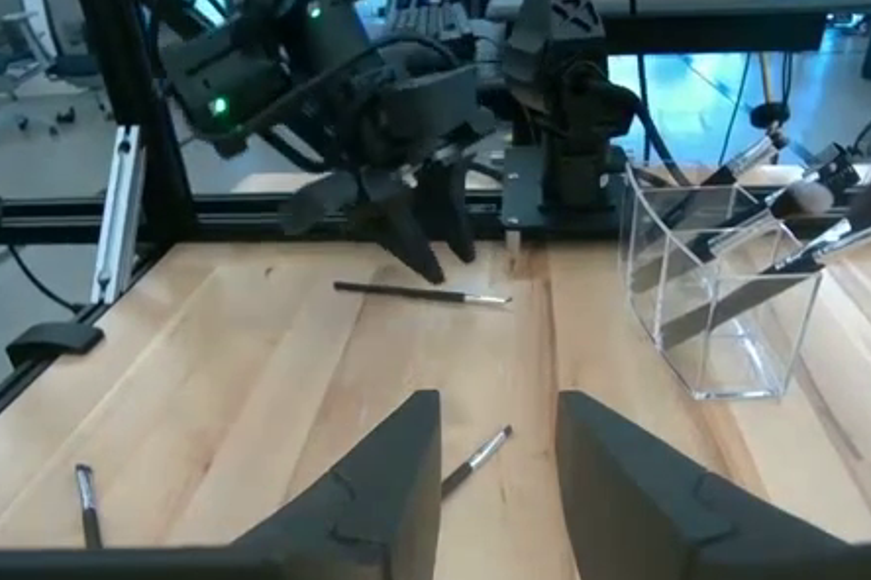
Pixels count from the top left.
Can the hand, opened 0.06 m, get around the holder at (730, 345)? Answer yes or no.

No

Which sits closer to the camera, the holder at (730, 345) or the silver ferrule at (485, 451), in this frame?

The silver ferrule

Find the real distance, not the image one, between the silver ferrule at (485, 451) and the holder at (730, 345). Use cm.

Roughly 17.9 cm

